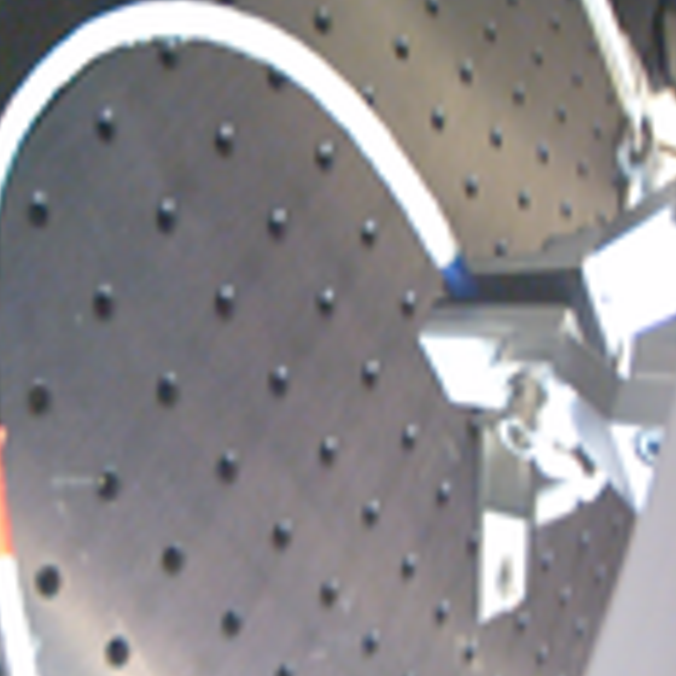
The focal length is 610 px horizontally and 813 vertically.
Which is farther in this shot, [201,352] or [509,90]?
[509,90]

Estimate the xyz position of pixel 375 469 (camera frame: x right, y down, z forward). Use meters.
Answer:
(0.013, 0.033, 0.204)

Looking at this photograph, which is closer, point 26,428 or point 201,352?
point 26,428

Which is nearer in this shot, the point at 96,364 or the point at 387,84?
the point at 96,364

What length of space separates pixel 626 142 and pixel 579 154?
4.9 cm

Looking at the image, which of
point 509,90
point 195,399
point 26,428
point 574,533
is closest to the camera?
point 26,428

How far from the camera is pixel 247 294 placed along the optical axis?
6.90 inches

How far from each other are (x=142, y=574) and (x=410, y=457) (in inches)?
3.90

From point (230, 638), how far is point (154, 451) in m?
0.049

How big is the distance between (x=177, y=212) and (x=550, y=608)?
219 mm

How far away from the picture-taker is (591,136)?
29.6cm

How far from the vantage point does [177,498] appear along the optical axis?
16.1cm

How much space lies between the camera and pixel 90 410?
14.7cm

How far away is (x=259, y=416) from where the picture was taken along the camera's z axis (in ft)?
0.582

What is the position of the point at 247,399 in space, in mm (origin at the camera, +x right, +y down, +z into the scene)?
(-26, 13, 175)

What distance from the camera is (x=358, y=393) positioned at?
199mm

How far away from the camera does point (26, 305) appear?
0.450 feet

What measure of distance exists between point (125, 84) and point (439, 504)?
15.6cm

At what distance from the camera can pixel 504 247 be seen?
24.8 cm

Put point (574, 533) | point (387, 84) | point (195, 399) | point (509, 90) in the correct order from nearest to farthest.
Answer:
point (195, 399), point (387, 84), point (509, 90), point (574, 533)

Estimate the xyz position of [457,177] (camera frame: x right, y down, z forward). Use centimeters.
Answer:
(4.6, -4.6, 23.0)

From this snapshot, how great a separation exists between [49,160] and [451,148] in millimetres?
147

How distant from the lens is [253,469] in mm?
176
